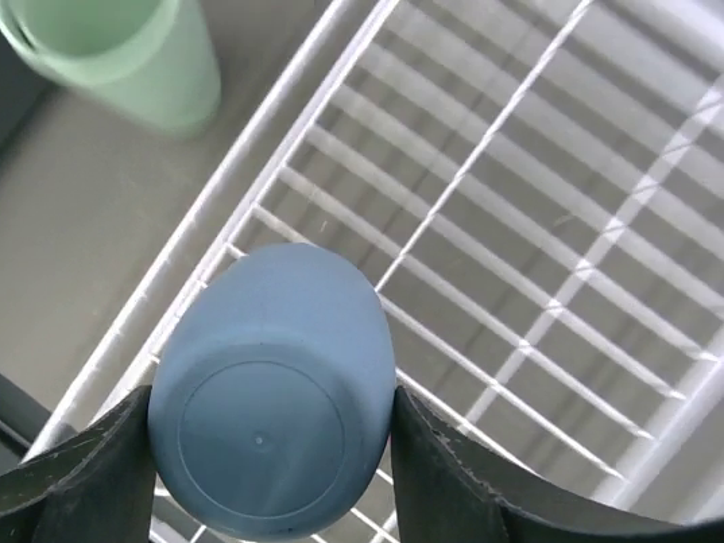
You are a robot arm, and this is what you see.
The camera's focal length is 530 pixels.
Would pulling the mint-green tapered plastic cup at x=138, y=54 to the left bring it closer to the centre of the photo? no
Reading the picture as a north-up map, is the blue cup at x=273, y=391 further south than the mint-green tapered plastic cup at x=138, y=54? yes
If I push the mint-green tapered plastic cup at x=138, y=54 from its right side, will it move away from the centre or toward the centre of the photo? away from the centre
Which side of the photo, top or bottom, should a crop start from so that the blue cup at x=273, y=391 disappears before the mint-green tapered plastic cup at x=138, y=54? bottom
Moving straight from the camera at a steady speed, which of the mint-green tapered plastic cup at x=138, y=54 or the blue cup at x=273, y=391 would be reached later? the mint-green tapered plastic cup
